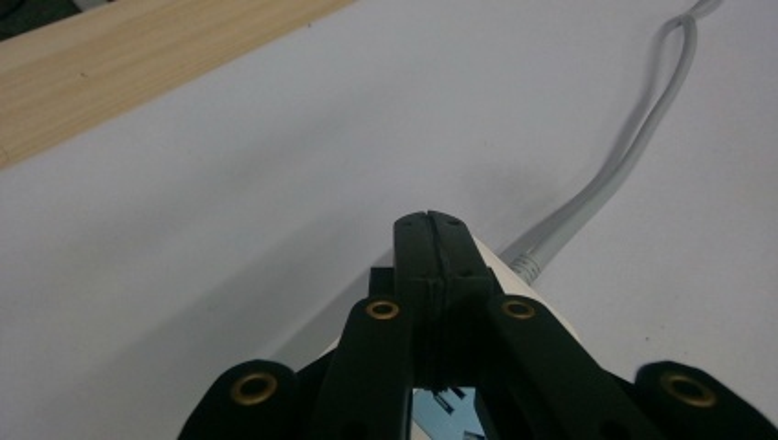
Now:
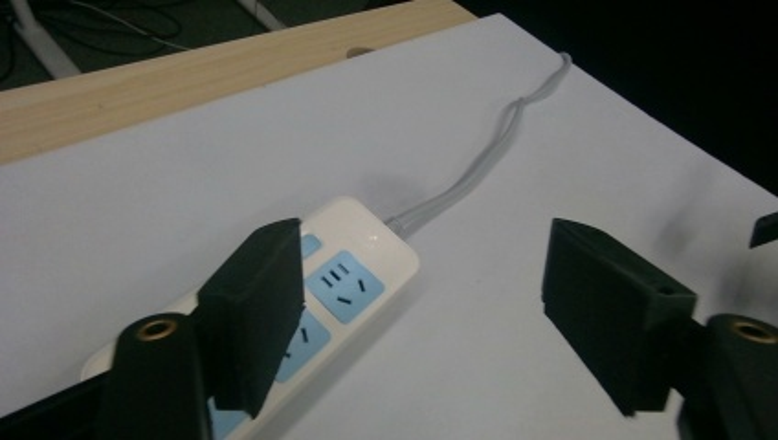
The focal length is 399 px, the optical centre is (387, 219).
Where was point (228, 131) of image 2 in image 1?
[264, 108]
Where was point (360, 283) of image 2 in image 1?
hidden
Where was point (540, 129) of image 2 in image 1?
[713, 64]
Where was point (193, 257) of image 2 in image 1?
[231, 336]
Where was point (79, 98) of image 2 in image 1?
[53, 63]
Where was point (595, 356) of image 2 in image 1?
on the gripper
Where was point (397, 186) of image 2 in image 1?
[515, 183]
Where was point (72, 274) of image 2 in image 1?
[59, 380]
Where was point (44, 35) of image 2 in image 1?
out of view
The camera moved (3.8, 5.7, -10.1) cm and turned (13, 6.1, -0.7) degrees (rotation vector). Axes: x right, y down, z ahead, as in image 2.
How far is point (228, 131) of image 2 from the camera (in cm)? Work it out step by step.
Same point in image 1: (264, 108)
Lens distortion: small
With the camera's turn undone = (264, 108) rotated by (-13, -6.1, 0.7) degrees = (222, 197)
Disparity in y = 197 - 131 = 66 px
Pixels from centre = 197 - 219 = -22 px
Depth = (focal length * move down - pixels from centre * move ahead) / disparity = (399 * 5.7 - (-22) * (-10.1)) / 66 = (2274.3 - 222.2) / 66 = 2052.1 / 66 = 31.1 cm
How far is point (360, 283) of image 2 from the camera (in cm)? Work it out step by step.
Same point in image 1: hidden, so can't triangulate
Estimated depth: about 22.4 cm
